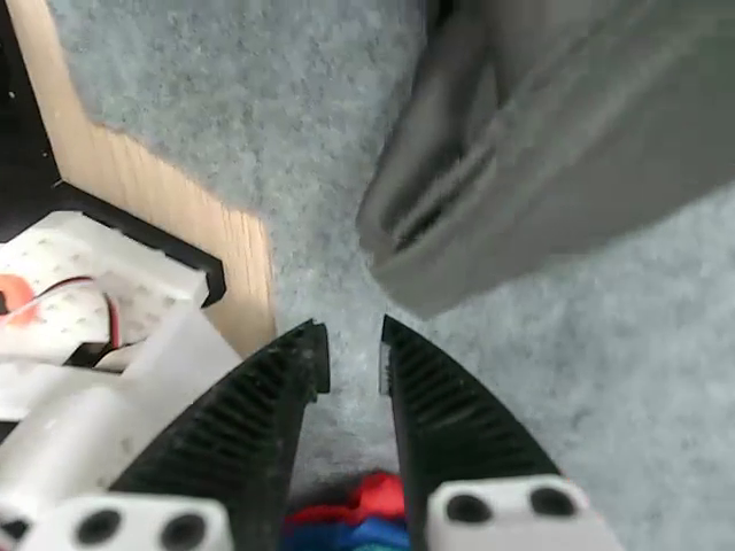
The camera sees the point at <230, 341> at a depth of 0.200 m.
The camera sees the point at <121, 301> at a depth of 0.170 m.
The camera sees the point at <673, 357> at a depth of 0.190 m.
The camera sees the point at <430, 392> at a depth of 0.105 m.
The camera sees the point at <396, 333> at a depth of 0.129 m.
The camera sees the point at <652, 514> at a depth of 0.232 m.
